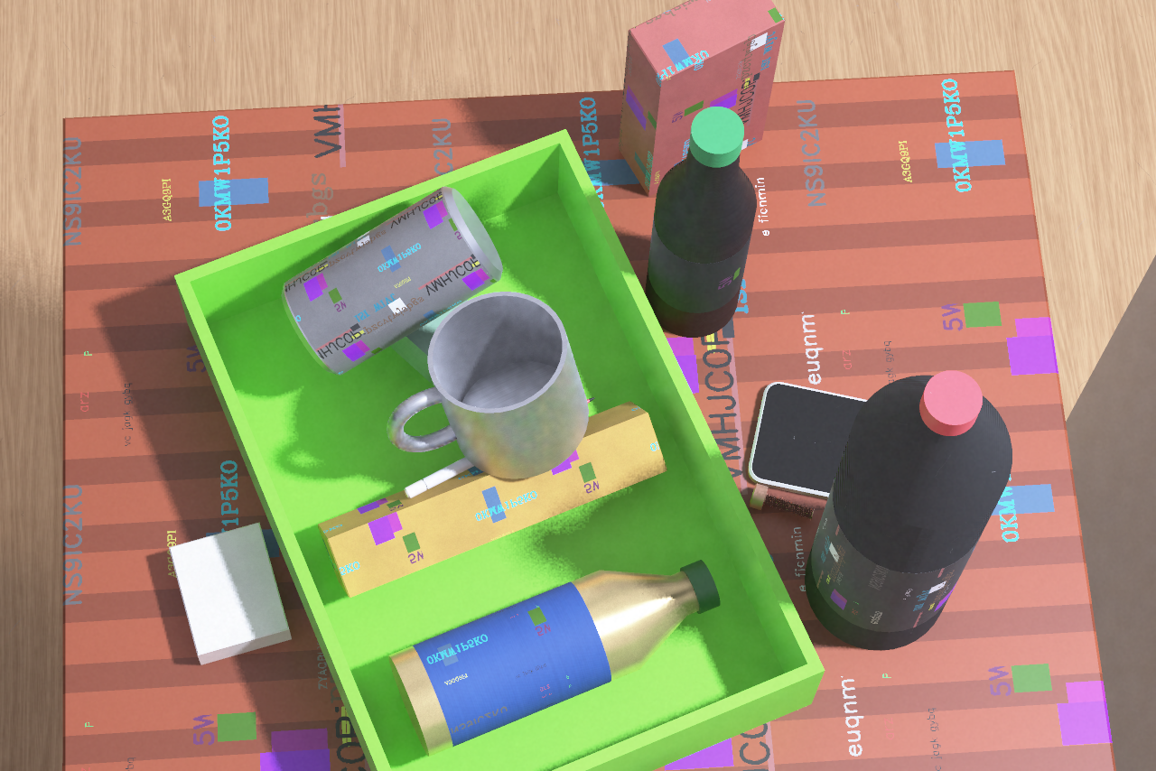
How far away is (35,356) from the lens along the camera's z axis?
2.680 meters

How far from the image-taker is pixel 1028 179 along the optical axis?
1768mm

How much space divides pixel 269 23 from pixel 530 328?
128.9 centimetres

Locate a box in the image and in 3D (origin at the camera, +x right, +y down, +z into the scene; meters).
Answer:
(487,504), at (-0.055, 0.071, 1.625)

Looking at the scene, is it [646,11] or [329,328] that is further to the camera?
[646,11]

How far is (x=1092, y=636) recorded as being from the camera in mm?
1654

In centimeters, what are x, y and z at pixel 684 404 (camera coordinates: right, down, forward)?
(6.4, 1.1, 162.4)

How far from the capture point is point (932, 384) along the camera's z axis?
137.7cm

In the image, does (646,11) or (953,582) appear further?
(646,11)

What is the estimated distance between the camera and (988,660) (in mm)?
1647

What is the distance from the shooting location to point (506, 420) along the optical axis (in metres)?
1.558

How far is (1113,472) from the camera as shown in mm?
2306

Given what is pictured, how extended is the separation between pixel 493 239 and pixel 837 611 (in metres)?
0.336

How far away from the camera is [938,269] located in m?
1.743

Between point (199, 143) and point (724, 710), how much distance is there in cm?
52.2

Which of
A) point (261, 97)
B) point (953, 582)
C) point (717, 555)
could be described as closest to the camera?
point (953, 582)

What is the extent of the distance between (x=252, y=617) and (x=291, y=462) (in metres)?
0.109

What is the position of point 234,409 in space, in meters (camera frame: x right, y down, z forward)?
(-0.205, 0.014, 1.615)
